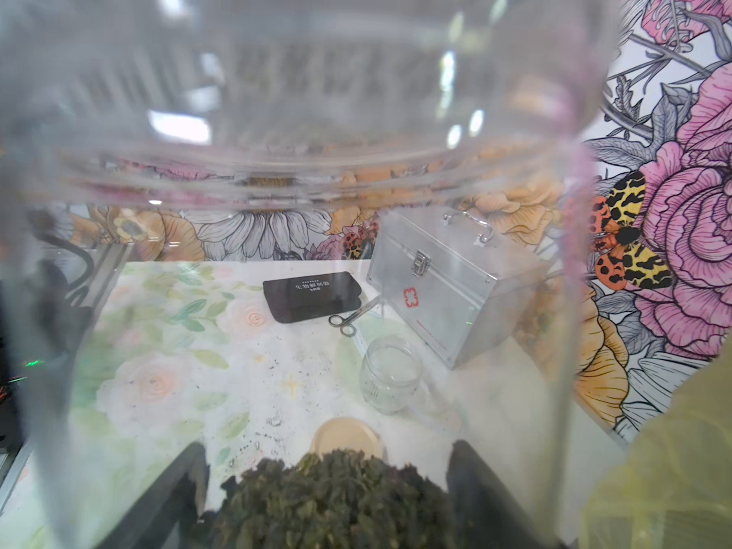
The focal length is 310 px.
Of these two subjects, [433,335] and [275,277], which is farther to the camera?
[275,277]

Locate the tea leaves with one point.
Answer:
(336, 499)

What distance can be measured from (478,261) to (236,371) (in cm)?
37.9

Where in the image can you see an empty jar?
(391, 373)

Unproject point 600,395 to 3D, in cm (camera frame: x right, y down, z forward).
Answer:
(35.7, 17.4, 51.3)

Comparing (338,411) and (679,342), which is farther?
(679,342)

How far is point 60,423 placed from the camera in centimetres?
28.3

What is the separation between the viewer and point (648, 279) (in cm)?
46.3

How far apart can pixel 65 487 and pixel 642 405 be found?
695 millimetres

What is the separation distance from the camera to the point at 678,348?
43.6cm

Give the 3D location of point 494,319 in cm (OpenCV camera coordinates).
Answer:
(18.9, 6.4, 48.7)

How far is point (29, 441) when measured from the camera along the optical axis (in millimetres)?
275

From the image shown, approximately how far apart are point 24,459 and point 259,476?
0.39 m

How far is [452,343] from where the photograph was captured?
1.601 ft

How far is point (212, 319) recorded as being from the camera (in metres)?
0.47

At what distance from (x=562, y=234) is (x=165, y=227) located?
0.72 m

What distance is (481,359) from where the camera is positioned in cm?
50.5

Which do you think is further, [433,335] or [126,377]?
[433,335]

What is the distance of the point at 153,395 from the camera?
342 mm
